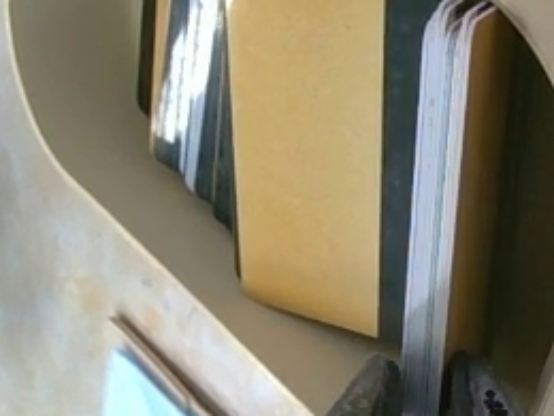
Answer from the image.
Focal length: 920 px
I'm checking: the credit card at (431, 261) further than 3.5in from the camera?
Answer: Yes.
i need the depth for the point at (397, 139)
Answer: 17.7cm.
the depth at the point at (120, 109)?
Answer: 27.9cm.
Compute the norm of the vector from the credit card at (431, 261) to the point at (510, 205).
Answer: 5.2cm.
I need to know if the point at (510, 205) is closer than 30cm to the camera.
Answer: Yes.
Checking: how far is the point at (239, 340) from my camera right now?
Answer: 20.8cm.
